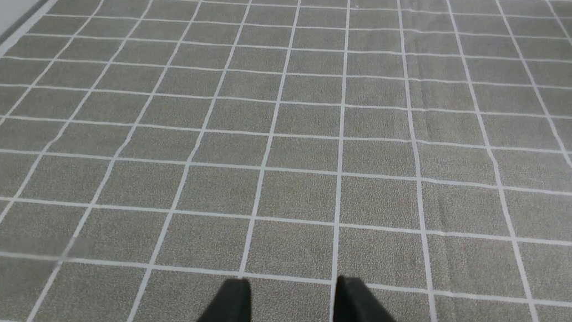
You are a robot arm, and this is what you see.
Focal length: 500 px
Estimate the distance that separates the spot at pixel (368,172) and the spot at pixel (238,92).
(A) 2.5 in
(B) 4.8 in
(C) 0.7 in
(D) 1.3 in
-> (B)
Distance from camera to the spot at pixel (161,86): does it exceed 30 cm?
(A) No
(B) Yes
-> (B)
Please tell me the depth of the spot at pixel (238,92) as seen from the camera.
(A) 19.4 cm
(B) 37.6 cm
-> (B)
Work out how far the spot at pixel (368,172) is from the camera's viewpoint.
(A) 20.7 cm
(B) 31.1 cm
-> (B)
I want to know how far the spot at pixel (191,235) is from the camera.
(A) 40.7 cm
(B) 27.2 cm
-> (B)
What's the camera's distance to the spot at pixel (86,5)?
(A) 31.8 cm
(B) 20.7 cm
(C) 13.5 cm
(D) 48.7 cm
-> (D)
